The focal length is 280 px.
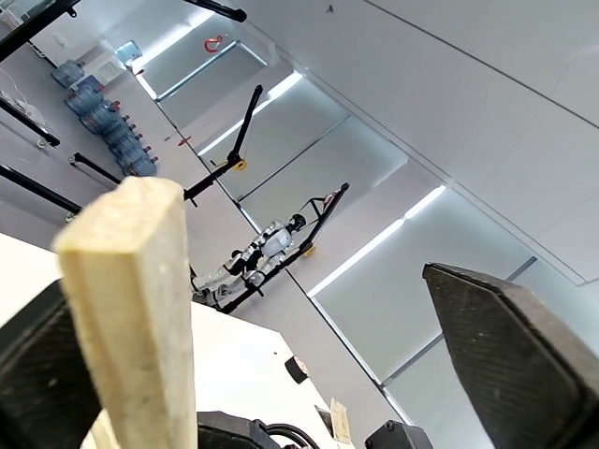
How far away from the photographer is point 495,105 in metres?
1.663

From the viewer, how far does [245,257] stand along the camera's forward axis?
2.033m

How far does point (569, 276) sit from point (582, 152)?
969 millimetres

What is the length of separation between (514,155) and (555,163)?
0.233 meters

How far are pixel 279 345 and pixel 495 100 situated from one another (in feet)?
5.954

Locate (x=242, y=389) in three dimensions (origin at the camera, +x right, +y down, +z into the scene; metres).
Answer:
(-0.133, 0.342, 0.672)

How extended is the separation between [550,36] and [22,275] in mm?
1984

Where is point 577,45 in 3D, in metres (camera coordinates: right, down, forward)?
(1.190, -0.854, 1.177)

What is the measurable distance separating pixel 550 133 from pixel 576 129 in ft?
0.409

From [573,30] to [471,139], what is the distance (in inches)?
31.90

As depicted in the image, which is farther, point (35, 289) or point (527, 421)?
point (35, 289)

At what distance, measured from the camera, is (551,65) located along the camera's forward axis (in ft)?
4.313

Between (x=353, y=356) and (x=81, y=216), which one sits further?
(x=353, y=356)

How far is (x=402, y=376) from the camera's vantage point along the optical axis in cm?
223.3

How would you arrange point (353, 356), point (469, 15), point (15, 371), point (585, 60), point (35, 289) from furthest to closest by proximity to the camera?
point (353, 356) > point (469, 15) > point (585, 60) > point (35, 289) > point (15, 371)

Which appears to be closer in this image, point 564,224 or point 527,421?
point 527,421

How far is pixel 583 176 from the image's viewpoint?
4.834 ft

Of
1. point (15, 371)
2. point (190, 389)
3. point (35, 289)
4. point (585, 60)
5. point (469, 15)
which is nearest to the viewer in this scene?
point (15, 371)

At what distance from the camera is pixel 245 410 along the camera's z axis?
2.034 ft

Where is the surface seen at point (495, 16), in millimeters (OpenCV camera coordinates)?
(974, -1136, 1395)

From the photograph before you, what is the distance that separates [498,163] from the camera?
6.153 feet

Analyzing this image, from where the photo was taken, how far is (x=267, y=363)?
0.927 meters

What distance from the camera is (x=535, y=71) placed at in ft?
4.545
